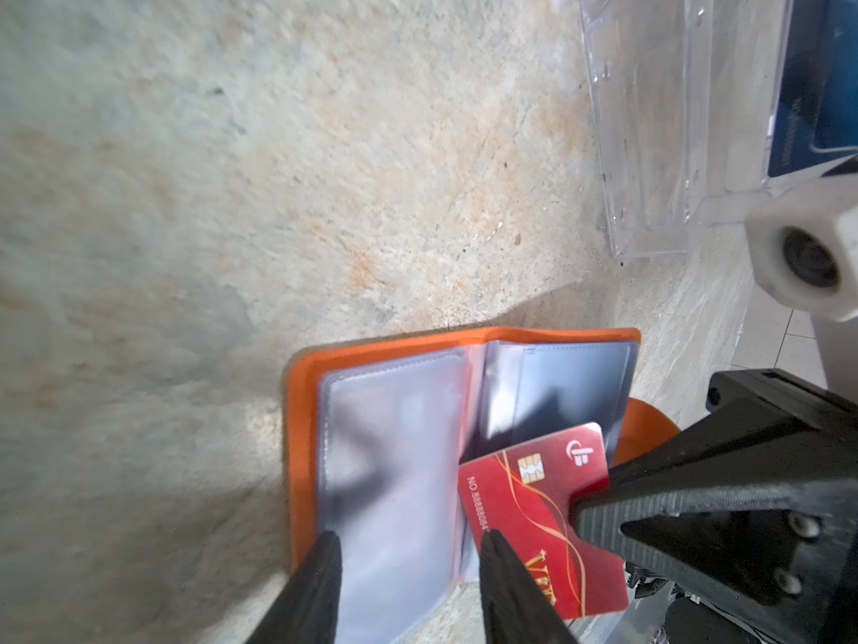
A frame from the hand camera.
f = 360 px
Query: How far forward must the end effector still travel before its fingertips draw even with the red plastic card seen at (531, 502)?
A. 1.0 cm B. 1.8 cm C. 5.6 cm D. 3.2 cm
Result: D. 3.2 cm
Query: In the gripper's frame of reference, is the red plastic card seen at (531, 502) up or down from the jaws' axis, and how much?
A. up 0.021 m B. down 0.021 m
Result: B. down 0.021 m
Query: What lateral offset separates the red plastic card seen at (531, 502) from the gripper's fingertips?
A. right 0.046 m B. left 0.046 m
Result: A. right 0.046 m
